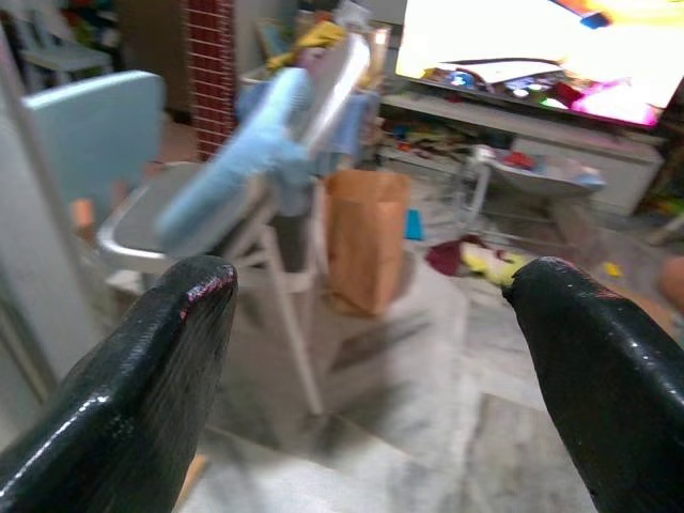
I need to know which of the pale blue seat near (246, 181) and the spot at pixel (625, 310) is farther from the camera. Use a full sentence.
Between the pale blue seat near (246, 181) and the spot at pixel (625, 310), the greater distance from the camera belongs to the pale blue seat near (246, 181).
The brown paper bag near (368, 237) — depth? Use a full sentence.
The distance from the camera to the brown paper bag near (368, 237) is 1.106 m.
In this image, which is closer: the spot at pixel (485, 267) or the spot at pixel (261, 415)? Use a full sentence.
Comparing how far the spot at pixel (485, 267) and the spot at pixel (261, 415) are from the camera, the nearer is the spot at pixel (261, 415).
